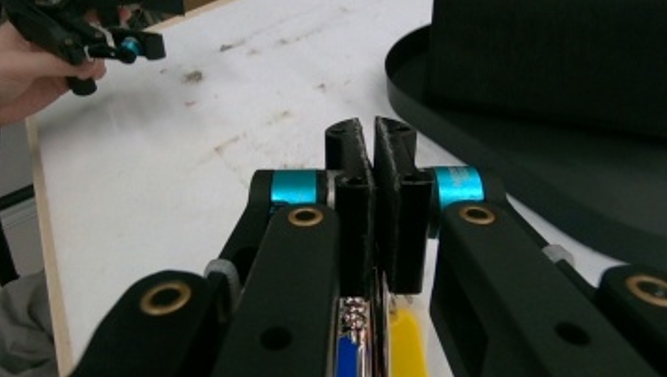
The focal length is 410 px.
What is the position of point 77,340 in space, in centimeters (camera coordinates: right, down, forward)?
(-15.2, 9.0, 24.3)

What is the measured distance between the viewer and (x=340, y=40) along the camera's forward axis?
456 millimetres

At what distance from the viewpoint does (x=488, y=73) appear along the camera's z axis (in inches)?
12.23

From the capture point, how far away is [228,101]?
0.402 meters

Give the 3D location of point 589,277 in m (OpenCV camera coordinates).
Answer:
(0.139, 0.048, 0.221)

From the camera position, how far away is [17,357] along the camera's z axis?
35.5 cm

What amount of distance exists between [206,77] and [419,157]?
0.267 m

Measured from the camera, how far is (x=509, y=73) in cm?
30.3

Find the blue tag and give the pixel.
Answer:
(346, 364)

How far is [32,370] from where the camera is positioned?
1.114 feet

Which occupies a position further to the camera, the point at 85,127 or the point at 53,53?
the point at 85,127

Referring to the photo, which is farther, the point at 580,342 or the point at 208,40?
the point at 208,40

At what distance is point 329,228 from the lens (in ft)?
0.237

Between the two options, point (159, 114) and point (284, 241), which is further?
point (159, 114)

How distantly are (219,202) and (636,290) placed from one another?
277 millimetres

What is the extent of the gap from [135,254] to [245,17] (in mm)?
385

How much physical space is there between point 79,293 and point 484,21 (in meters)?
0.341

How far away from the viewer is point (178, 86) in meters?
0.441
